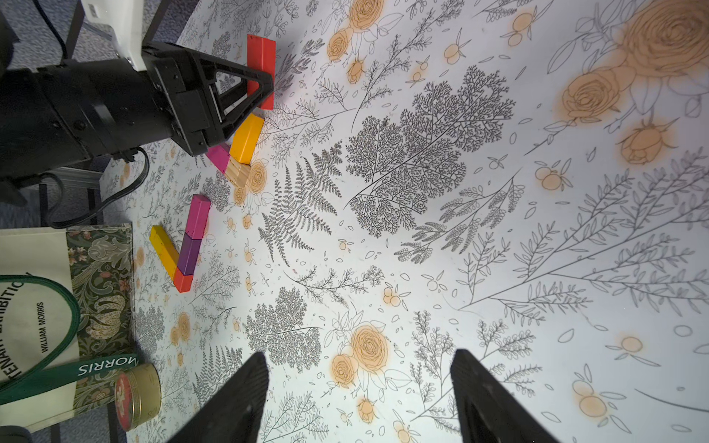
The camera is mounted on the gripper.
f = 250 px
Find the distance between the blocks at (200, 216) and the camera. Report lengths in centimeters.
38.2 centimeters
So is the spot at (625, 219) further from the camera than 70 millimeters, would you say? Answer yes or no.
yes
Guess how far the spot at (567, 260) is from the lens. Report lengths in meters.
0.159 meters
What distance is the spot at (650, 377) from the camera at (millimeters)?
138 millimeters
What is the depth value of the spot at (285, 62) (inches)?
11.9 inches
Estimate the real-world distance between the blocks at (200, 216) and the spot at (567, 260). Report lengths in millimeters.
439 millimeters
